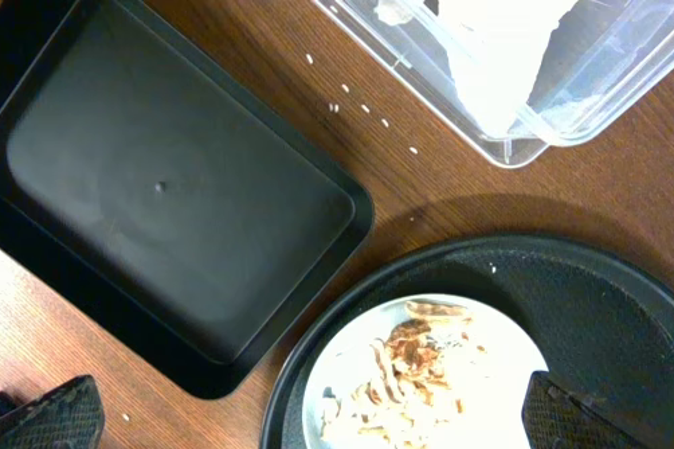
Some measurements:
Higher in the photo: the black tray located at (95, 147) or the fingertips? the black tray located at (95, 147)
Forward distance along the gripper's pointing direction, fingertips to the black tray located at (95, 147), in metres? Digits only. 0.249
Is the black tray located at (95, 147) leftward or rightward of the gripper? left
